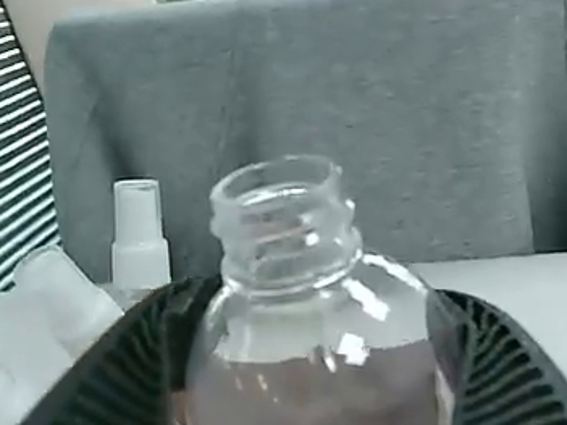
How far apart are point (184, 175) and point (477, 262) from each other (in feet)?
0.77

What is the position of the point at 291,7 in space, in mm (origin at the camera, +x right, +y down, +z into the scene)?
(5, -137, 481)

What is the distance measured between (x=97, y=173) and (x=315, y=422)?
527mm

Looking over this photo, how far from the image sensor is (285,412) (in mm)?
110

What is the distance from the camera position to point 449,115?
0.48 m

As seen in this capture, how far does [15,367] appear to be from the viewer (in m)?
0.51

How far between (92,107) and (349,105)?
21.9 centimetres

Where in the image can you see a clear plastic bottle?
[285, 243]

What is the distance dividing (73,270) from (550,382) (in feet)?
0.62

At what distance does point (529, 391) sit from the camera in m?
0.10

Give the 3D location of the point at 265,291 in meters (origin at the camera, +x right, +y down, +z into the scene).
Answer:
(-0.003, 0.012, 0.114)

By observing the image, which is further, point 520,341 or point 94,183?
point 94,183

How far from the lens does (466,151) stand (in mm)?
485

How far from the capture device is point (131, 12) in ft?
1.77

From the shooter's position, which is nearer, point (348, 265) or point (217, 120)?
point (348, 265)

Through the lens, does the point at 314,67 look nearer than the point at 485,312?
No

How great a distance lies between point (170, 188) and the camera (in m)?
0.59

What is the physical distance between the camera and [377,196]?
51.5 cm
